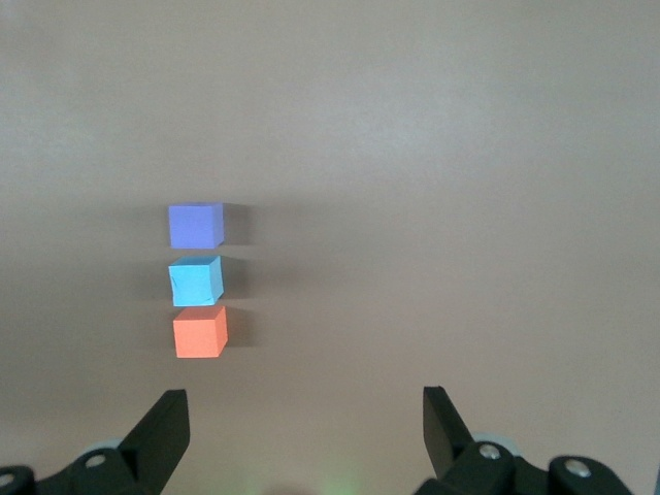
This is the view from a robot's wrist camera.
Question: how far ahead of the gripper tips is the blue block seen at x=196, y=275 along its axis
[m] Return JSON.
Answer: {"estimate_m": 0.402}

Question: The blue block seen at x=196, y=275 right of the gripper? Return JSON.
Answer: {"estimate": false}

